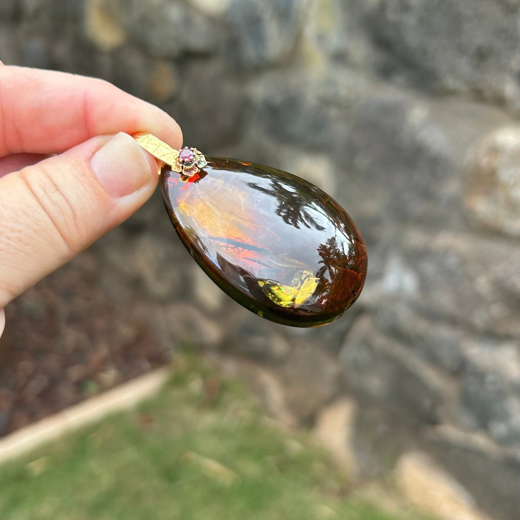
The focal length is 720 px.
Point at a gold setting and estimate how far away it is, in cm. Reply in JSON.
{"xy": [172, 155], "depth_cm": 15.8}
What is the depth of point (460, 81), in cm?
18.3
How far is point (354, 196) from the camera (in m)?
0.215
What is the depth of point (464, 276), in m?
0.196
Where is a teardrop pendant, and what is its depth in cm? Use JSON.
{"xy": [262, 235], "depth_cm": 14.6}
